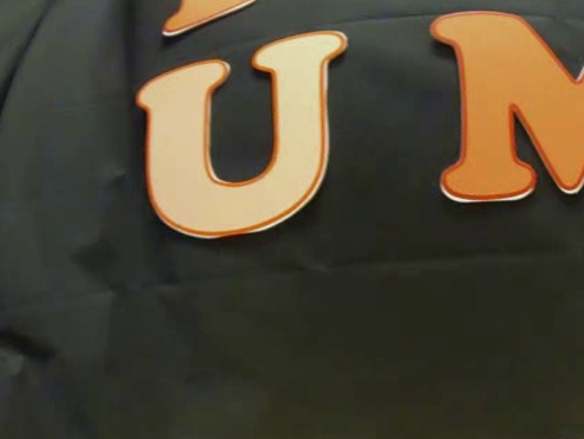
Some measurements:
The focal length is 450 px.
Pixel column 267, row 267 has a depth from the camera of 0.595 metres.
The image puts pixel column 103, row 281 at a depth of 0.652 metres.
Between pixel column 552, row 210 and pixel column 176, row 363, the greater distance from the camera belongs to pixel column 176, row 363.
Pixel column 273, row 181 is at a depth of 0.604 metres.
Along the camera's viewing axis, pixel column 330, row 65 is 0.611 metres out.
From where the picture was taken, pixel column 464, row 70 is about 0.559 metres away.
